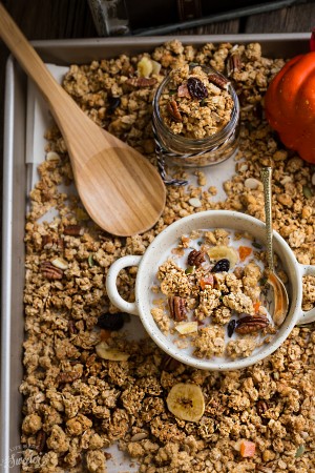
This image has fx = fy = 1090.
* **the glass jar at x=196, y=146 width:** 7.2 cm.
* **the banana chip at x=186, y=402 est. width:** 3.0 cm.
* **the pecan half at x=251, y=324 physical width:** 1.4 cm.
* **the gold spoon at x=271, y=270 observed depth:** 89.7 cm.
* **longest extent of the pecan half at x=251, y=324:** 2.7 cm.
